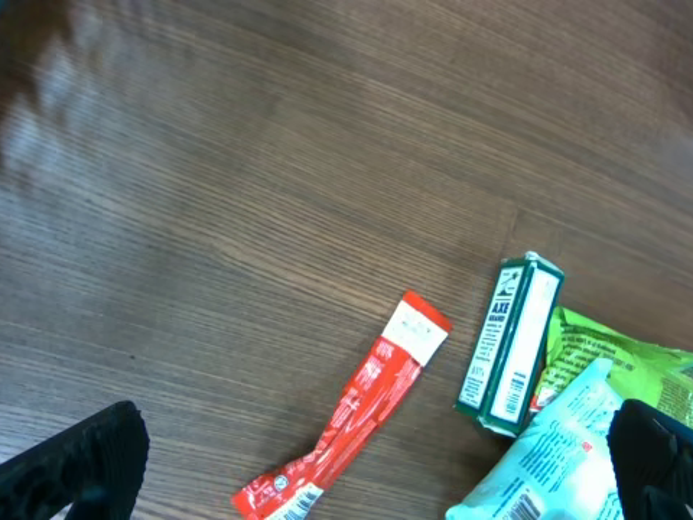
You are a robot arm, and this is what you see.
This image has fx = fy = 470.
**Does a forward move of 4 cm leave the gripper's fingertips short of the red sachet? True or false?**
true

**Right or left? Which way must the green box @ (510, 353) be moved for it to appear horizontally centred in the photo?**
left

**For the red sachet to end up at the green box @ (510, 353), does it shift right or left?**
right

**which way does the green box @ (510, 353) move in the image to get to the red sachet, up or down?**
down

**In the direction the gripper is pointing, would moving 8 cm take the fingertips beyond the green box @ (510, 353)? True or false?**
false

